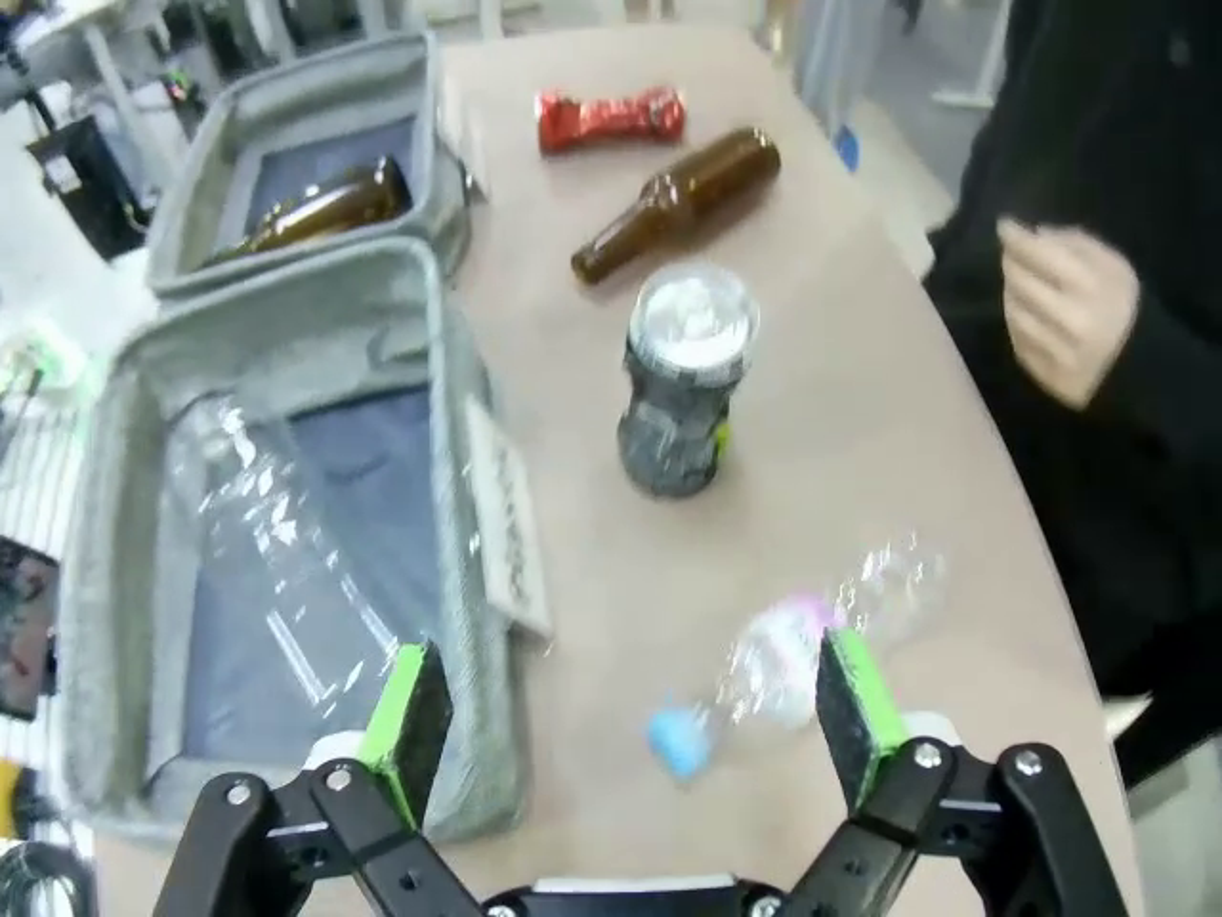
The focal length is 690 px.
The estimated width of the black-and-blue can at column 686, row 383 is 0.049 meters.
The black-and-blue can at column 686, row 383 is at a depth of 0.287 meters.
